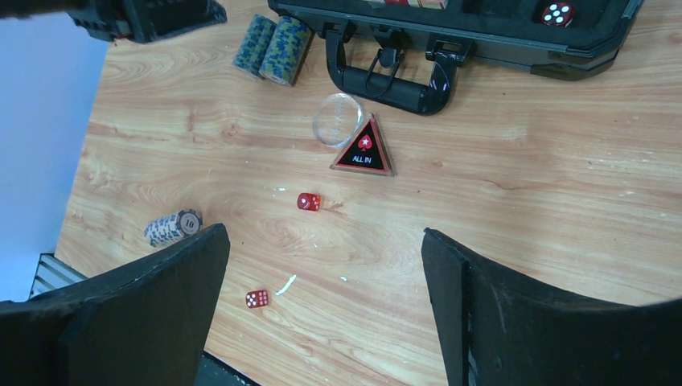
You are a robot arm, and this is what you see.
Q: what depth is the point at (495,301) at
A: approx. 3.1 inches
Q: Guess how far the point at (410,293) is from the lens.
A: approx. 11.9 inches
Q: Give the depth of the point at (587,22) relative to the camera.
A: approx. 9.2 inches
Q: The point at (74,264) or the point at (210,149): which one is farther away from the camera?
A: the point at (74,264)
